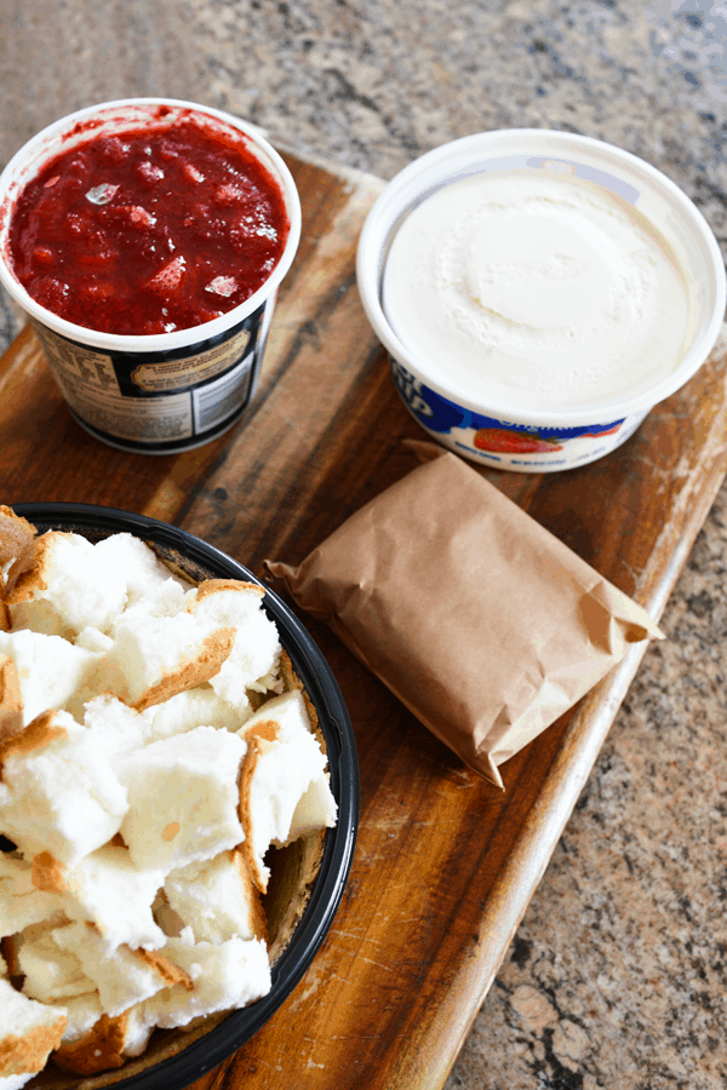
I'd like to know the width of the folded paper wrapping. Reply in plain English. The folded paper wrapping has a width of 7.5 centimeters.
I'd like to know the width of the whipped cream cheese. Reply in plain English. The whipped cream cheese has a width of 10.7 centimeters.
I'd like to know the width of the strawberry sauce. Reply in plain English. The strawberry sauce has a width of 8.6 centimeters.
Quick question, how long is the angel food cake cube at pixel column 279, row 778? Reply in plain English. The estimated length of the angel food cake cube at pixel column 279, row 778 is 5.6 centimeters.
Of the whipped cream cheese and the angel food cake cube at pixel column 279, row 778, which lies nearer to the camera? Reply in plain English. Looking at the whipped cream cheese and the angel food cake cube at pixel column 279, row 778, the camera sits closer to the angel food cake cube.
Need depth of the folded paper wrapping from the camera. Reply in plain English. The estimated depth of the folded paper wrapping from the camera is 42.1 centimeters.
